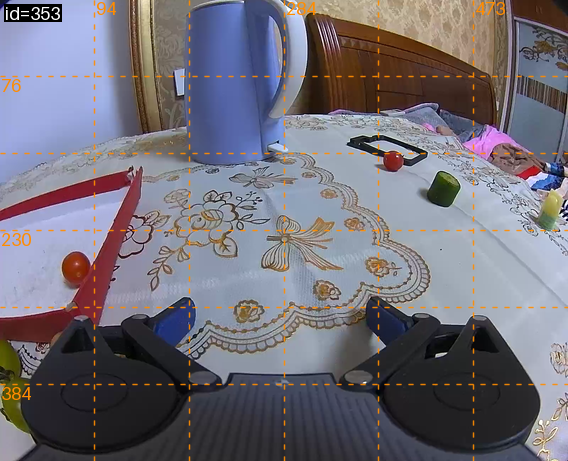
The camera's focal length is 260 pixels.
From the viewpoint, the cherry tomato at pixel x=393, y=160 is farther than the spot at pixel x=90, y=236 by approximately 4 in.
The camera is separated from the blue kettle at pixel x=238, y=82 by 11 in.
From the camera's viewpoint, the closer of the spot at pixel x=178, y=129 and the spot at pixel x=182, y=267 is the spot at pixel x=182, y=267.
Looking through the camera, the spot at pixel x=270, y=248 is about 8 in away.
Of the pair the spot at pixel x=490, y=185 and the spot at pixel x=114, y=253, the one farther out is the spot at pixel x=490, y=185.
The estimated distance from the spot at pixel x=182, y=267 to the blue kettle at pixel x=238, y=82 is 9 in.
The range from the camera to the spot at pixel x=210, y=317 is 6 in.
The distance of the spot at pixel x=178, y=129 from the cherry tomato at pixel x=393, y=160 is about 18 in.
